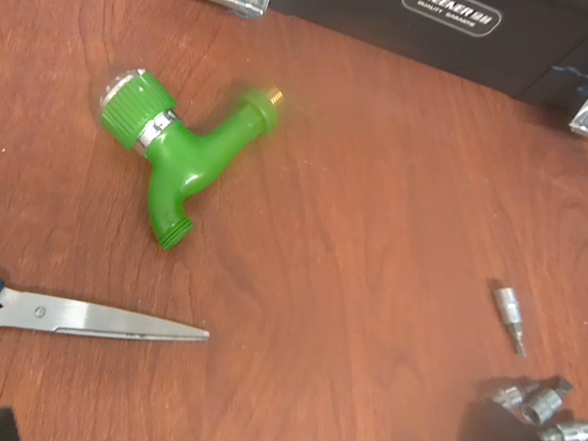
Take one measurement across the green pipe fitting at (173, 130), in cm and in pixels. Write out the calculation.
Physical size ≈ 7.1 cm
Edge pixels: (113, 82), (222, 170)
Apparent size = √((222 - 113)² + (170 - 82)²) = 140 px
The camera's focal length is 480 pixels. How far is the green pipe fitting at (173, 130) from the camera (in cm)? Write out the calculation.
Depth = focal length × physical size / apparent size = 480 × 7.1 / 140 = 24.3 cm
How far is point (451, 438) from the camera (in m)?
0.237
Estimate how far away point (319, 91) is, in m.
0.314
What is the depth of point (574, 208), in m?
0.314
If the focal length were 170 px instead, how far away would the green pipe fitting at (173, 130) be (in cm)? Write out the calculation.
Depth = focal length × physical size / apparent size = 170 × 7.1 / 140 = 8.6 cm
